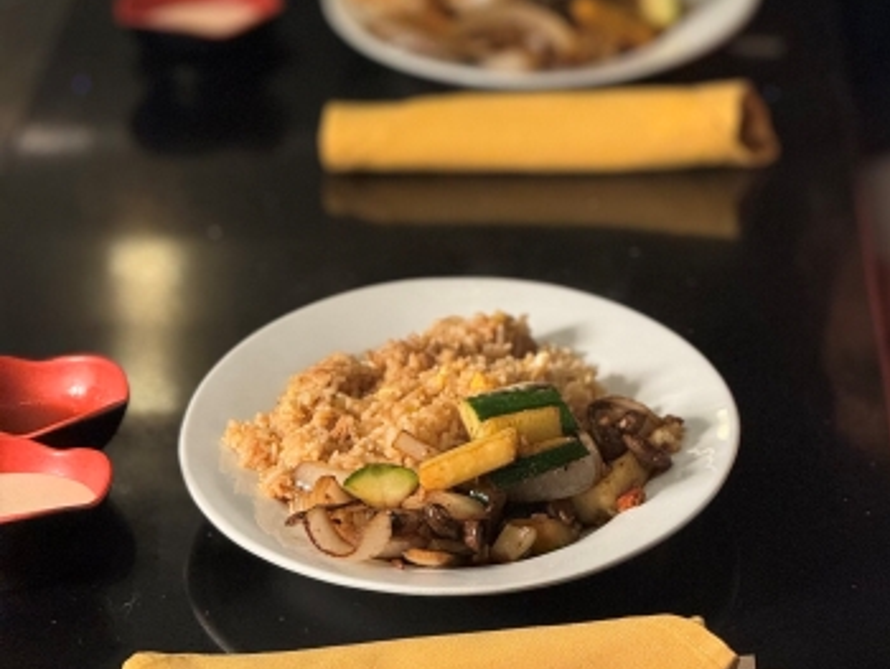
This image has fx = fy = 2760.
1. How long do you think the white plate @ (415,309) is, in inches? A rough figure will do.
10 inches
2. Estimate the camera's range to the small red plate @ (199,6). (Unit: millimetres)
1660 millimetres
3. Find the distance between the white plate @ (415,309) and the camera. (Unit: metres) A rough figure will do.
1.32 metres
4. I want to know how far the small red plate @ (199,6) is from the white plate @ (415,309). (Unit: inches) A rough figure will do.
16 inches
